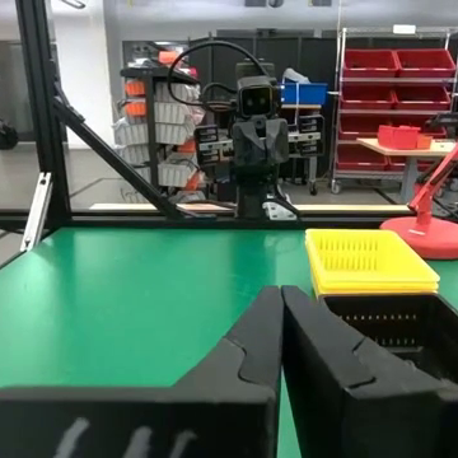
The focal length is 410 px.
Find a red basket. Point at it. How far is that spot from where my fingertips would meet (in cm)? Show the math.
Where the fingertips would meet: at (280, 300), depth ~ 10.9 cm
Red basket: at (424, 62), depth ~ 351.8 cm
Ahead = object depth - fingertip depth = 351.8 - 10.9 = 340.9 cm
Right of the fingertips ~ 157.3 cm
Down from the fingertips ~ -145.6 cm
Distance = sqrt(ahead**2 + right**2 + down**2) = sqrt(340.9**2 + 157.3**2 + (-145.6)**2) = 402.7 cm
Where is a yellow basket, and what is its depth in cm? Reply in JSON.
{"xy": [365, 262], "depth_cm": 50.8}
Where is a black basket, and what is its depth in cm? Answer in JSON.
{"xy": [412, 323], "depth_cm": 36.7}
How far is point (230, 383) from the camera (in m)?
0.06
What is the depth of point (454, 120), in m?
2.60
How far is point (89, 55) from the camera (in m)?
4.23
